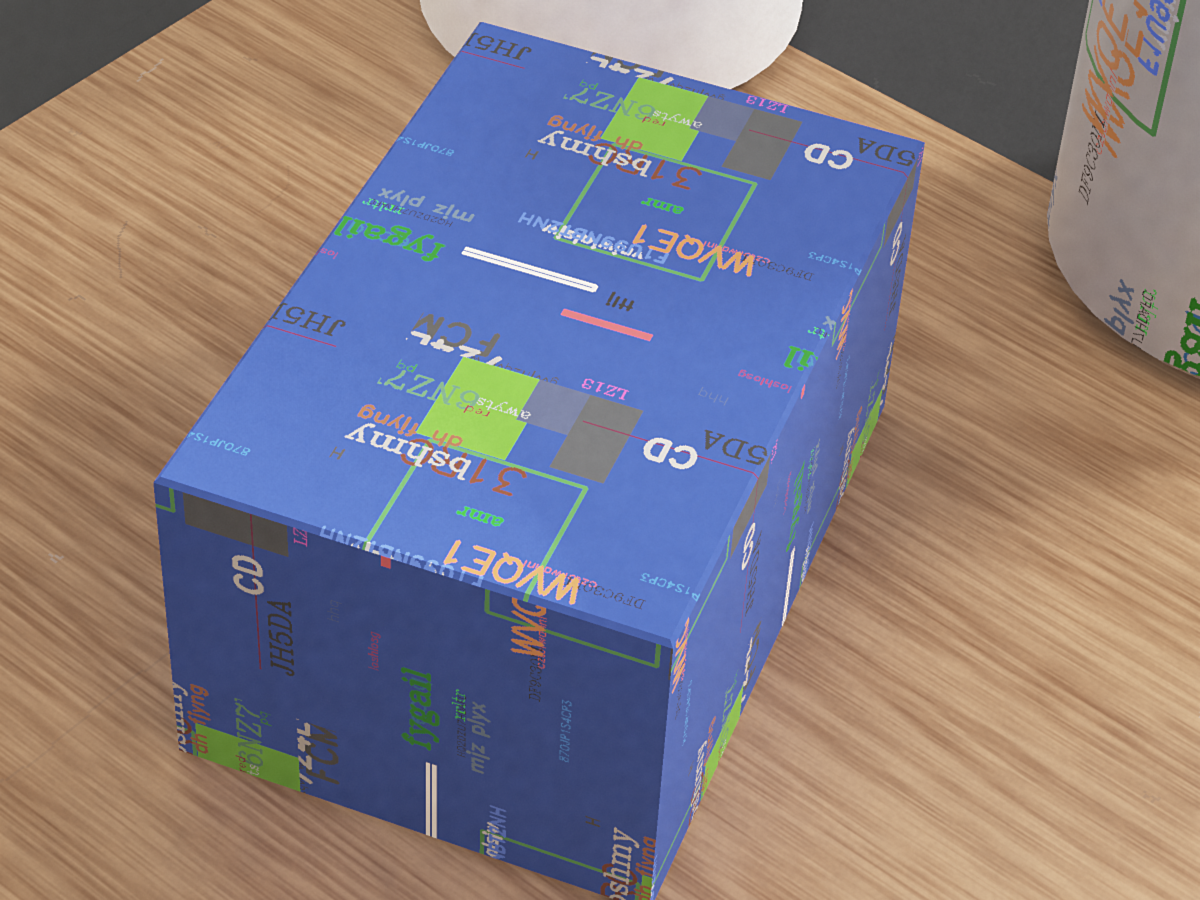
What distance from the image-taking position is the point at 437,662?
1.375 ft

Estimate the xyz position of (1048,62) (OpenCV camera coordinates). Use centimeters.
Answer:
(9.2, -8.0, 59.9)

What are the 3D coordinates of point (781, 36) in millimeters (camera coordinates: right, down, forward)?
(36, -83, 584)

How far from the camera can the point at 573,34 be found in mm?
560

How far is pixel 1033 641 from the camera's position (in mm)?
484

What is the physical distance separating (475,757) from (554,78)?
0.121 metres

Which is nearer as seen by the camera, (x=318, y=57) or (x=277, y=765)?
(x=277, y=765)

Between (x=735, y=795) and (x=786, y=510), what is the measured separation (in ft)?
0.151

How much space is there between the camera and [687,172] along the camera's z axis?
469mm

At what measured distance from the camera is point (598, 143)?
47.3 cm

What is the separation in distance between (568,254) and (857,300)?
47 millimetres

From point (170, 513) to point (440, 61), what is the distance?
19.2cm

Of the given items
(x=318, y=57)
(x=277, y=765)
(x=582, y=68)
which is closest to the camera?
(x=277, y=765)

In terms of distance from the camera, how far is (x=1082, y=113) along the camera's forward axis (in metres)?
0.520

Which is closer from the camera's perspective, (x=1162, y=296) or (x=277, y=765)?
(x=277, y=765)

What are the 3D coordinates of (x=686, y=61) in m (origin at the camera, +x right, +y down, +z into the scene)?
(0.017, -0.076, 0.567)

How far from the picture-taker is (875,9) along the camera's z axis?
610 mm

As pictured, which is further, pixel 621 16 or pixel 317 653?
pixel 621 16

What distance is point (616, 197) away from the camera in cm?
46.4

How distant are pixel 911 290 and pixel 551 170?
10.2cm

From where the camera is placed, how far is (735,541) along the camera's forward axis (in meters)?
0.419

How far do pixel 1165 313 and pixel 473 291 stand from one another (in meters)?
0.140

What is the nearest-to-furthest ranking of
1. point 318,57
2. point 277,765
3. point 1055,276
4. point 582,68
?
point 277,765 < point 582,68 < point 1055,276 < point 318,57
